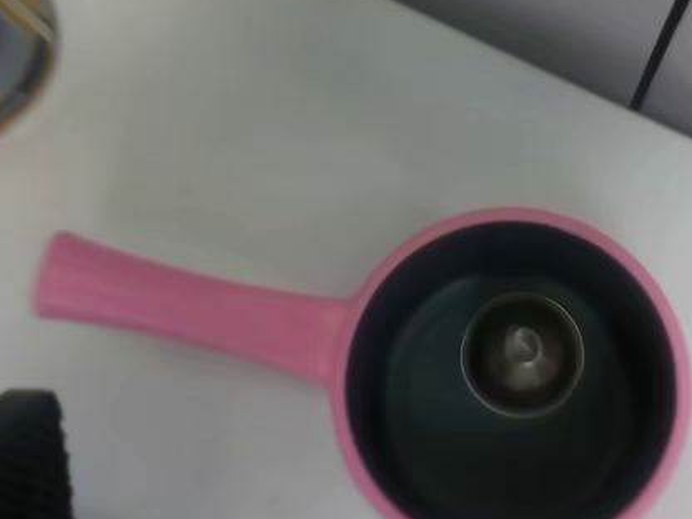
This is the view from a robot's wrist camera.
lateral move to align with the pink pot at (666, 454) - Right: 43 millimetres
gripper approach offset of the pink pot at (666, 454) - 93 millimetres
